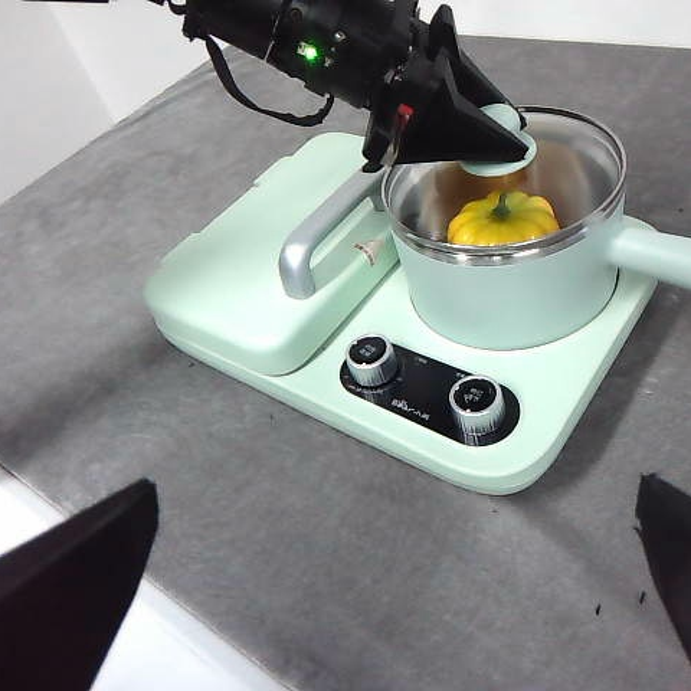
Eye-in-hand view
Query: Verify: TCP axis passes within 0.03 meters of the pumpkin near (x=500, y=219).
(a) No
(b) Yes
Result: a
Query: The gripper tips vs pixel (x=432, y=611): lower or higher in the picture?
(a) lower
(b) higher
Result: b
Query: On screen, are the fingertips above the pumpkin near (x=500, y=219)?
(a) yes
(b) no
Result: b
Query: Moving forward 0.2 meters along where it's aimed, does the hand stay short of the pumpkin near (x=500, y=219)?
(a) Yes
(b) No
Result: a
